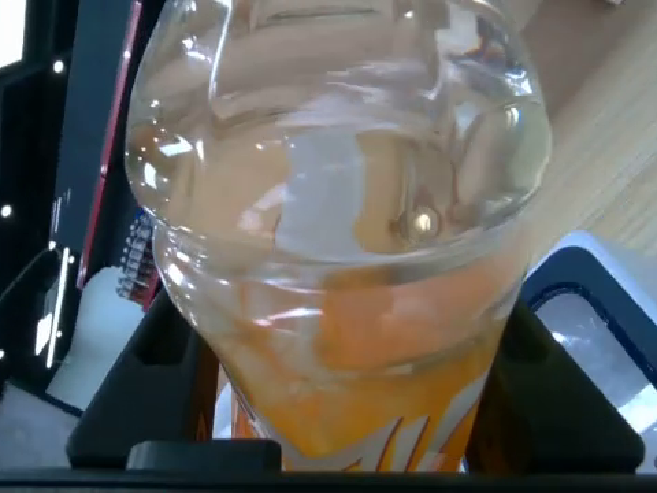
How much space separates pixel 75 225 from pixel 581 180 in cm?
217.6

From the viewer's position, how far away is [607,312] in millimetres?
152

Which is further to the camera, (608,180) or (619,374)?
(608,180)

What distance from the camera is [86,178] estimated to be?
6.206ft

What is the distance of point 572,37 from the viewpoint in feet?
1.13

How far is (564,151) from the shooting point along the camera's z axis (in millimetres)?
305

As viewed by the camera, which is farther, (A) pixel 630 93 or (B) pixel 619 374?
(A) pixel 630 93

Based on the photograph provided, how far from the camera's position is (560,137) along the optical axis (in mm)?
314

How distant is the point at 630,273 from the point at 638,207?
10.8cm

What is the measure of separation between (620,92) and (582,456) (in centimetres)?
28.2

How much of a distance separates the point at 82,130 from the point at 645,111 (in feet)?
6.53

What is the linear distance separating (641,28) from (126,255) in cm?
214.2

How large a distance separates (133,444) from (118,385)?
13mm

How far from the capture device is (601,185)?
0.27 meters

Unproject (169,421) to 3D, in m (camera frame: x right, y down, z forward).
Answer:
(-0.025, 0.028, 0.070)

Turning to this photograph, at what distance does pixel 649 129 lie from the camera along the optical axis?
0.25 metres

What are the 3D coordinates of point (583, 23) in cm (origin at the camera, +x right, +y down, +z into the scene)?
(18.3, -16.0, 33.7)

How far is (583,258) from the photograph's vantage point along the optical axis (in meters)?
0.17

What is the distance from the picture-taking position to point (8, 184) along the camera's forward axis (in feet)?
9.90

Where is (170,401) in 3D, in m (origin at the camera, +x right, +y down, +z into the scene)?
(-0.026, 0.026, 0.073)
